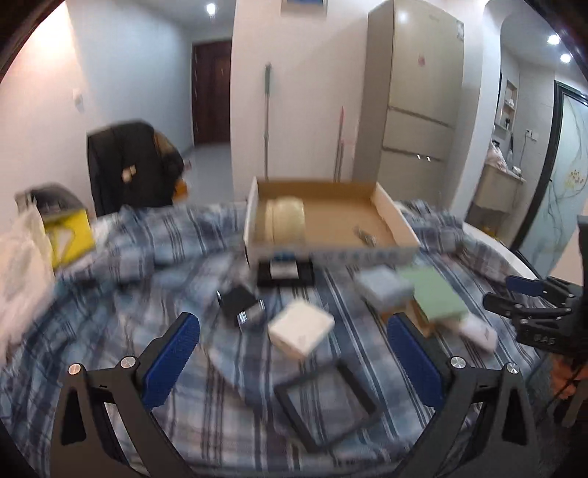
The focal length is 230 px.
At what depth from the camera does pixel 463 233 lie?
1.061ft

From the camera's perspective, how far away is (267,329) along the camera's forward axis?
0.218 m

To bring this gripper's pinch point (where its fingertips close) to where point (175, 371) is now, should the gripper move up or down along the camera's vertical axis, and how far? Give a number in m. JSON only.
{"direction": "down", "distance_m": 0.017}

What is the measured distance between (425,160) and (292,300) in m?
1.380

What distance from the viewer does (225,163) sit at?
2.893 meters

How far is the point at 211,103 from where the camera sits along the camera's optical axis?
3.269 m

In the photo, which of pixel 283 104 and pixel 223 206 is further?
pixel 283 104

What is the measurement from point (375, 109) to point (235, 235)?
4.322 feet

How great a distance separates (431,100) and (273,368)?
1467 mm

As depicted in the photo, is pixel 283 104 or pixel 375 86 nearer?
pixel 375 86

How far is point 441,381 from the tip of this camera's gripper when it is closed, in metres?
0.092

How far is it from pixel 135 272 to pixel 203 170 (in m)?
2.844

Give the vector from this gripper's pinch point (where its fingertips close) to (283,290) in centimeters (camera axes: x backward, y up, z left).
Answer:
(-13.0, -1.5, 1.2)

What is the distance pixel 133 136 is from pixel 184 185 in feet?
3.508

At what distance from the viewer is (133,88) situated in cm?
150.2

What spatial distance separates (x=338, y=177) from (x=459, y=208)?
1.073m

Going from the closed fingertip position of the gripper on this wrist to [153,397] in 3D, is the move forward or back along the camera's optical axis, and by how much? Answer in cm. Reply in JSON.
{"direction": "back", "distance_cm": 7.5}

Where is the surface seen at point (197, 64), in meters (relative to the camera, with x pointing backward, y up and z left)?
(-2.759, 3.285, 1.736)

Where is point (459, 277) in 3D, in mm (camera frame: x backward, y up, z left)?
(-290, -46, -265)

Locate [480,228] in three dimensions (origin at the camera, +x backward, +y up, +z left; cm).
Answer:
(-194.8, 22.9, -215.2)

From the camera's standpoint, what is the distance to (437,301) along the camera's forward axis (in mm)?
219

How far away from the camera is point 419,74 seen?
2.722 ft

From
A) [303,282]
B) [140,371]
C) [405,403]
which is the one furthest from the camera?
[303,282]

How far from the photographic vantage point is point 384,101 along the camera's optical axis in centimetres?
101.3

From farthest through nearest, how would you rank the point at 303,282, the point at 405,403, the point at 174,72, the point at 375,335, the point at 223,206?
the point at 174,72 → the point at 223,206 → the point at 303,282 → the point at 375,335 → the point at 405,403

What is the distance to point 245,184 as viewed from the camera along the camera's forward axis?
5.601 ft

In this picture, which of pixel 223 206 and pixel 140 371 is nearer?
pixel 140 371
